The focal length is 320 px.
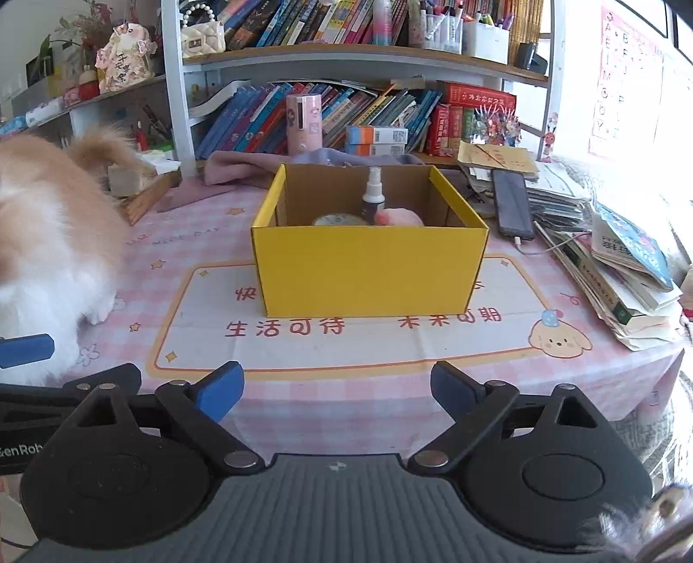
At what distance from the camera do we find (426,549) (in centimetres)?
3.5

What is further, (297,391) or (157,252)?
(157,252)

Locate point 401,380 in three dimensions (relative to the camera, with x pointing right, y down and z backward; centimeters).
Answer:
(6.6, 9.1, -30.6)

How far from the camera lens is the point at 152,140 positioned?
83.6 centimetres

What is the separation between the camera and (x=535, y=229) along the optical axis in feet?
1.786

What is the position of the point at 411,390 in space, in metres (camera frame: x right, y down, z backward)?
(0.074, 0.098, -0.297)

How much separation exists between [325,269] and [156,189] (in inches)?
22.68

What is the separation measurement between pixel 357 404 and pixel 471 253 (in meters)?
0.192

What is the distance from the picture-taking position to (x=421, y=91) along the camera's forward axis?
2.416 ft

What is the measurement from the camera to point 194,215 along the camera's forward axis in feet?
1.980

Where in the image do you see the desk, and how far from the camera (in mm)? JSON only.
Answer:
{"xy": [302, 350], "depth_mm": 337}

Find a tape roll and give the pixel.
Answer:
(338, 219)

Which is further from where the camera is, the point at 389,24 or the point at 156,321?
the point at 389,24

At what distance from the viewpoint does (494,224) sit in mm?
569

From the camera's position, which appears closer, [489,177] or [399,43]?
[489,177]

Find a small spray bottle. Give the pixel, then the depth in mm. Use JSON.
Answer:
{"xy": [372, 195], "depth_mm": 457}

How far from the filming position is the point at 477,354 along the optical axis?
1.078ft

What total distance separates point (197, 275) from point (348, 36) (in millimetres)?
657

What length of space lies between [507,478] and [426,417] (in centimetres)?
27.5

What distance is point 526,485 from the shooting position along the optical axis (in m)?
0.044
